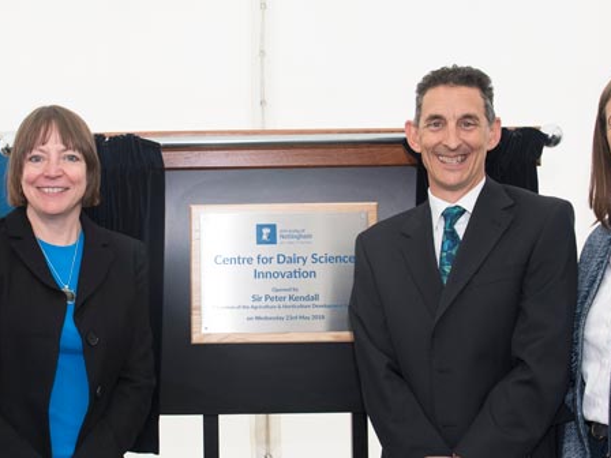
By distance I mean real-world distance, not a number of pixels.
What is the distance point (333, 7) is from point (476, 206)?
6.18ft

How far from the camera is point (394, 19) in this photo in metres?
3.44

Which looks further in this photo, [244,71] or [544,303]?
[244,71]

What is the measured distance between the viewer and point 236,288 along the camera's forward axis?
2.24 meters

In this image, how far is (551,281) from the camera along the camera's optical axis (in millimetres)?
1776

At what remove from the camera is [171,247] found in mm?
2257

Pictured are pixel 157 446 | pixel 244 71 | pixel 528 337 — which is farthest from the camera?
pixel 244 71

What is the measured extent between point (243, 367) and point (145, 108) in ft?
5.70

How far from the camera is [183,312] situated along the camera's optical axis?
7.35 ft

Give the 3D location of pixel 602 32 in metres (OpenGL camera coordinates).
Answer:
(1.42, 0.95, -3.43)

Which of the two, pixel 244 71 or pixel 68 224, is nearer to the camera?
pixel 68 224

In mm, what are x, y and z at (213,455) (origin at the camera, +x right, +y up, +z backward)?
(-312, -769, -2246)

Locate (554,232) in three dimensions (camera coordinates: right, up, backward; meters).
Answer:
(0.64, -0.01, -1.82)

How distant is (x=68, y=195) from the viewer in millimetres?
1777

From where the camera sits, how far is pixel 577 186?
351 cm

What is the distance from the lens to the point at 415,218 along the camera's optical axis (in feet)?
6.31

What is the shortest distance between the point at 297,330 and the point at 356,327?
380mm

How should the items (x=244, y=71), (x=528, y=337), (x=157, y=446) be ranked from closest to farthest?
(x=528, y=337), (x=157, y=446), (x=244, y=71)

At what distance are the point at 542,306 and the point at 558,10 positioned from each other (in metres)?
2.20

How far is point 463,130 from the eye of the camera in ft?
6.20

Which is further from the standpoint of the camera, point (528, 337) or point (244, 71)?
point (244, 71)

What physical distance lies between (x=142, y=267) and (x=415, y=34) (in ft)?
6.88

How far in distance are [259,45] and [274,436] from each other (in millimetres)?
1960
